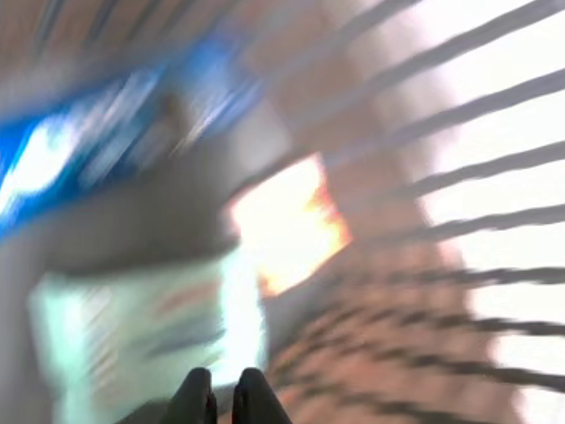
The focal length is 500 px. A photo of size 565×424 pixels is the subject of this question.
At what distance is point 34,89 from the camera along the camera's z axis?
267 millimetres

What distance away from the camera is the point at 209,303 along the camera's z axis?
0.31 meters

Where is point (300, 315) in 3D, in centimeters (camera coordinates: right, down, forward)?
(1.2, 7.6, 36.8)

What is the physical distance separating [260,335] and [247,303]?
0.03m

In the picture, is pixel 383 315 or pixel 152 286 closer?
pixel 152 286

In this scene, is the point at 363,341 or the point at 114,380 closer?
the point at 114,380

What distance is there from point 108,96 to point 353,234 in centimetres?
19.5

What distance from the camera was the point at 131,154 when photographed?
0.30m

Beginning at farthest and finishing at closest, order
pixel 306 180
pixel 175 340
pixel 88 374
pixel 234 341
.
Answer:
pixel 306 180
pixel 234 341
pixel 175 340
pixel 88 374

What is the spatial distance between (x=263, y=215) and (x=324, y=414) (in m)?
0.14

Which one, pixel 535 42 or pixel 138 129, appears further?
pixel 138 129

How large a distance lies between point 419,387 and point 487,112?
0.15m

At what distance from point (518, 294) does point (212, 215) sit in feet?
0.62

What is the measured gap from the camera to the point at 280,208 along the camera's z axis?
0.36m

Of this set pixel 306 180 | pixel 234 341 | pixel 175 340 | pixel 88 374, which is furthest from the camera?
pixel 306 180

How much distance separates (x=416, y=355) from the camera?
28.8 cm

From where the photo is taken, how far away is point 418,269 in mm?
339

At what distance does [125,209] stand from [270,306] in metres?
0.13

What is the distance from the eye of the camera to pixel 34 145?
0.25 meters

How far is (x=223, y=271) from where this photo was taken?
1.067ft

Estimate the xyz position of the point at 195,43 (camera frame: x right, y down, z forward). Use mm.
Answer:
(-62, -118, 348)

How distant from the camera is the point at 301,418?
0.28 metres

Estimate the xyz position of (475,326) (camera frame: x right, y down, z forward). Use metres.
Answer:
(0.106, 0.064, 0.290)
